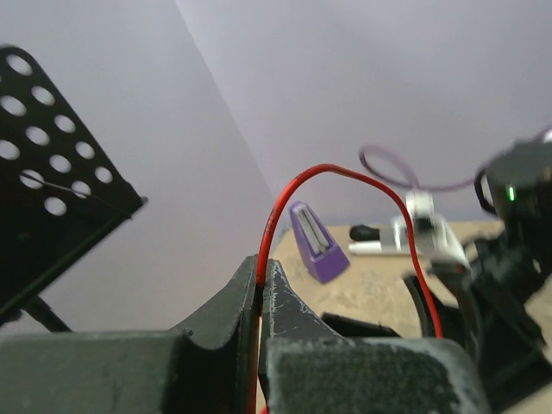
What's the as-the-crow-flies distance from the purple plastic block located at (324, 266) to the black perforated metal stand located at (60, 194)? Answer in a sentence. That's roughly 582 mm.
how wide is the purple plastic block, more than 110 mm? No.
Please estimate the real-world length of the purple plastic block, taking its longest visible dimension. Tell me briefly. 201 mm end to end.
